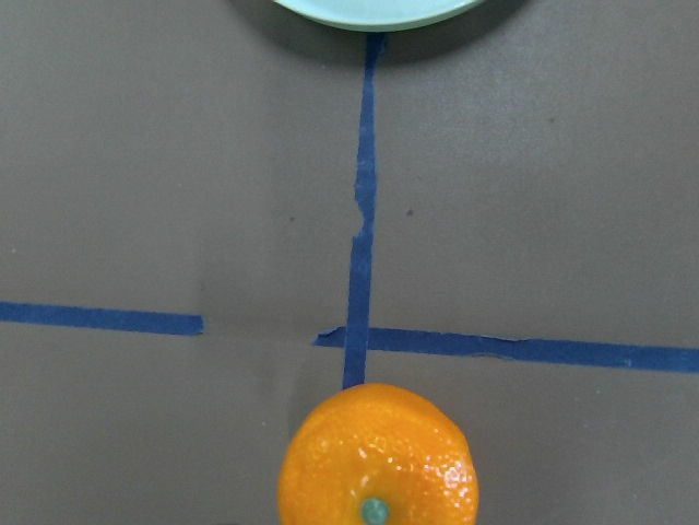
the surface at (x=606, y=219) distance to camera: 216mm
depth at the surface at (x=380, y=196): 231mm
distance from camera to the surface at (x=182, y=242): 242mm
